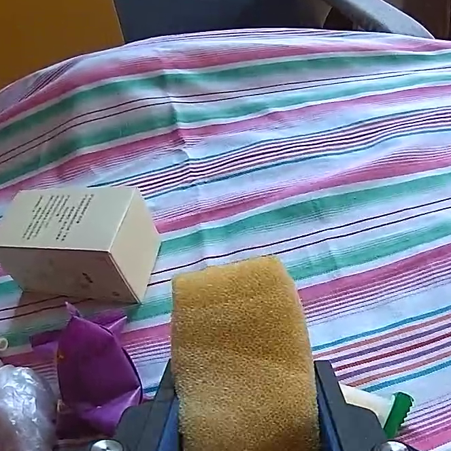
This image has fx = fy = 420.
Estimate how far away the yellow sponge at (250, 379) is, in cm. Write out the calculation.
True span ≈ 3.4 cm
Edges: (176, 386), (313, 374)
Span in pixels = √((313 - 176)² + (386 - 374)²) = 138 px
Depth = focal length · true span / span in pixels = 420 · 3.4 / 138 = 10.3 cm
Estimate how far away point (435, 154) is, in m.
0.299
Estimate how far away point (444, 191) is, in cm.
27.4
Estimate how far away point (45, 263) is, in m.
0.233
